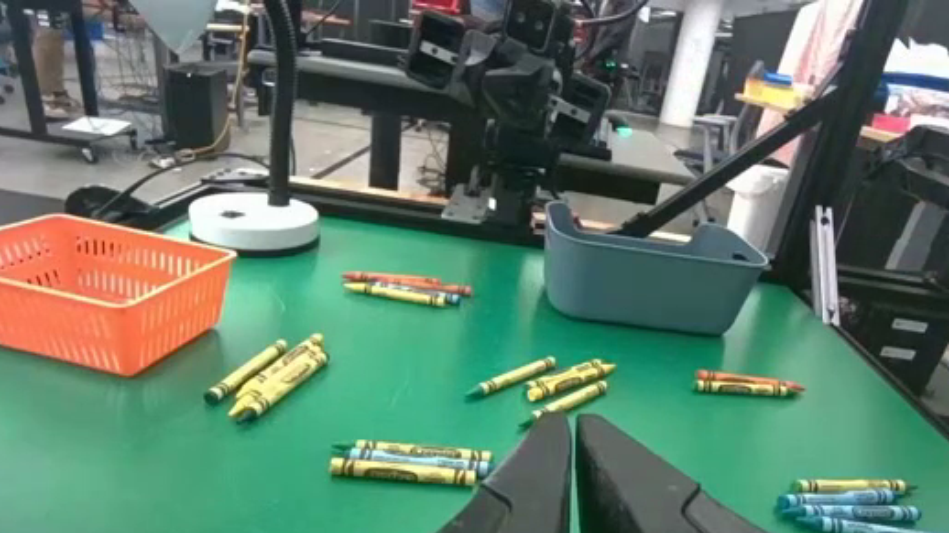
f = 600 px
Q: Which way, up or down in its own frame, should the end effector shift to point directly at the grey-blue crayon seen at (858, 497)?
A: down
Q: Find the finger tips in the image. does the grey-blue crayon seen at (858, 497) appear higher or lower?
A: Lower.
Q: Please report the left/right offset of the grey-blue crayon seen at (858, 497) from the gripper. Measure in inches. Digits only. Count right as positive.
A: 7.8
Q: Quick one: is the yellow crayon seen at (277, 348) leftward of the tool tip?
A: Yes.
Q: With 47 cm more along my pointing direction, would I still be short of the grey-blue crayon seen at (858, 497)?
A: No.
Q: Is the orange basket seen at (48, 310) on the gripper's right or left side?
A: left
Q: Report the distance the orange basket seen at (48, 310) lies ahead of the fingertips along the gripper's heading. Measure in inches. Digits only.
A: 9.2
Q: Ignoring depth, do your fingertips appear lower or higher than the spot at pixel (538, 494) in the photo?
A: Higher.
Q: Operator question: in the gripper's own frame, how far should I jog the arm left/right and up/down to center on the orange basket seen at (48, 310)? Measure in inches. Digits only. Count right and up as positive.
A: [-11.4, -1.9]
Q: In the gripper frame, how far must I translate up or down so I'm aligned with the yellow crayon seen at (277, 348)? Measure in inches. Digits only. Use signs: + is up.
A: -3.8
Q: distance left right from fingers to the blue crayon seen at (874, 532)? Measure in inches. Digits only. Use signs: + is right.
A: 7.6
